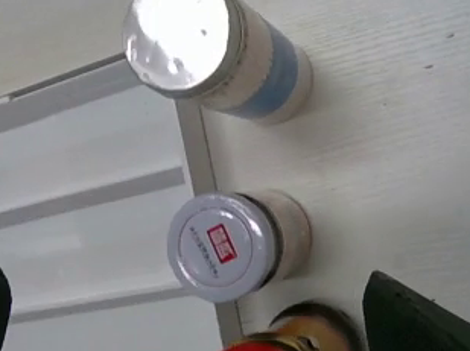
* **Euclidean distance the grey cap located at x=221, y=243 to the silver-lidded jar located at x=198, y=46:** 11 cm.
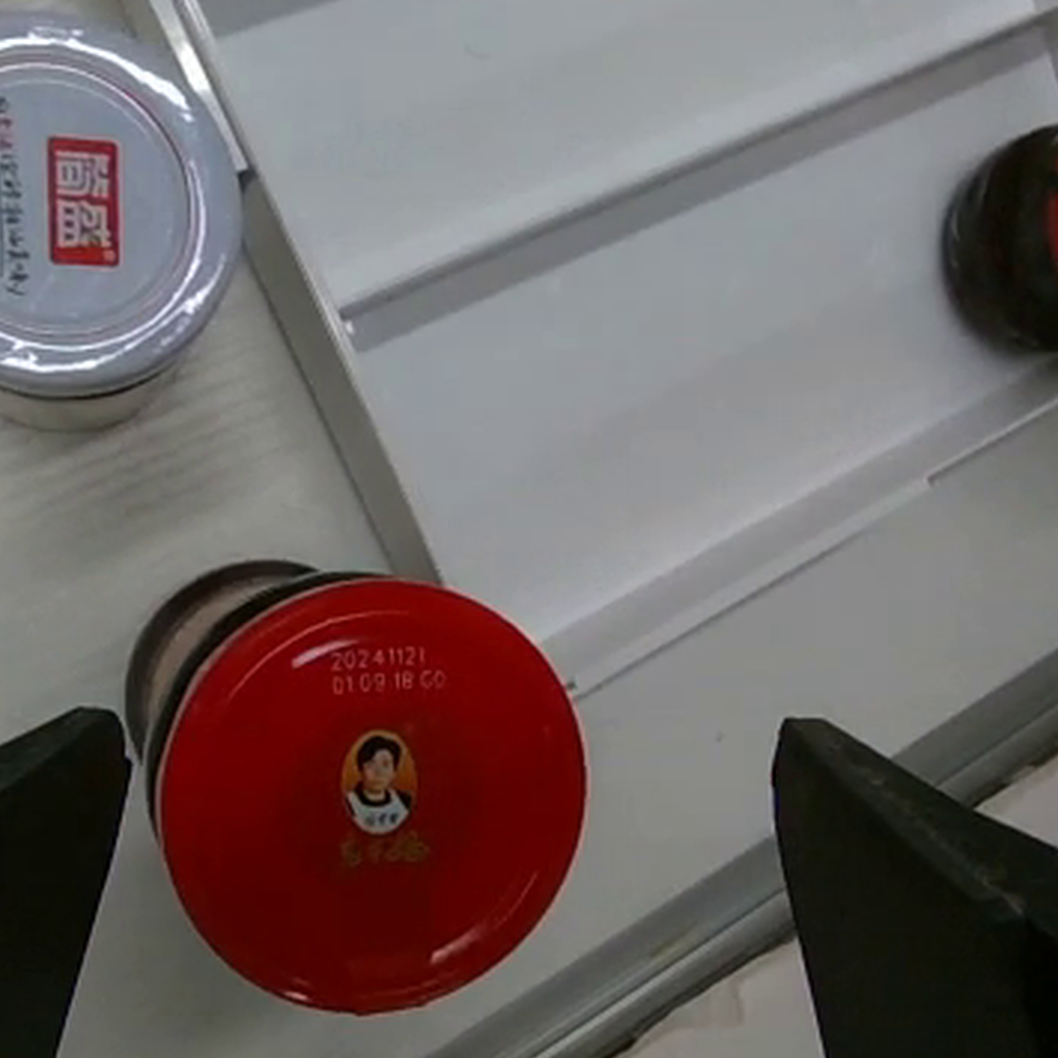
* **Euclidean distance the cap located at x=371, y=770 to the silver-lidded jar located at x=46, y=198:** 11 cm.
